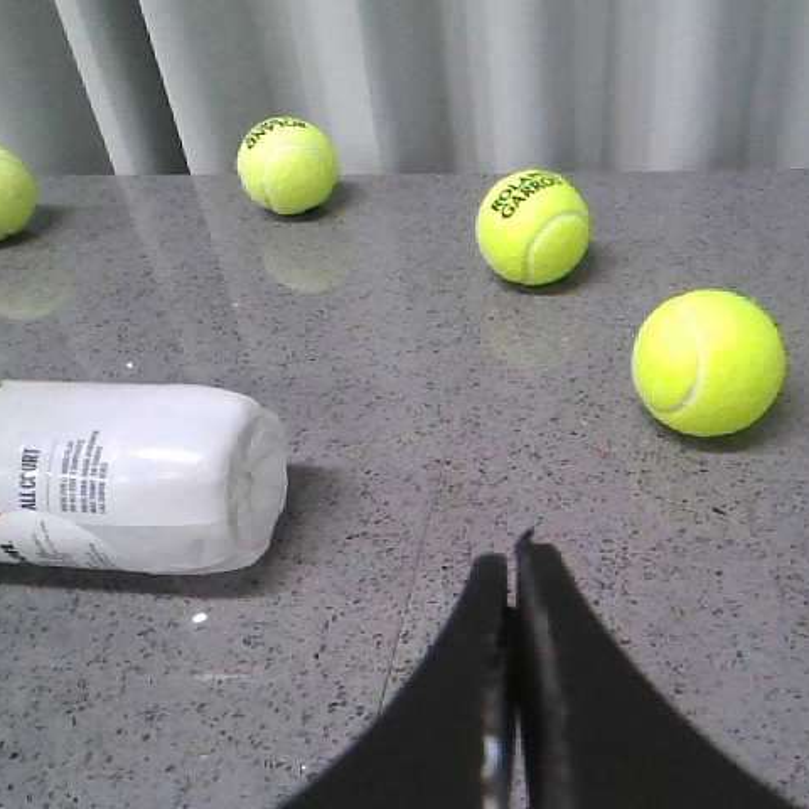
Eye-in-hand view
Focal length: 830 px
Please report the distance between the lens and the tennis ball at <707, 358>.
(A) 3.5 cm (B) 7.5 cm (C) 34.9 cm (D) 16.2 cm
C
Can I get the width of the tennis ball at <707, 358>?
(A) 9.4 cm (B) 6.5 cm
B
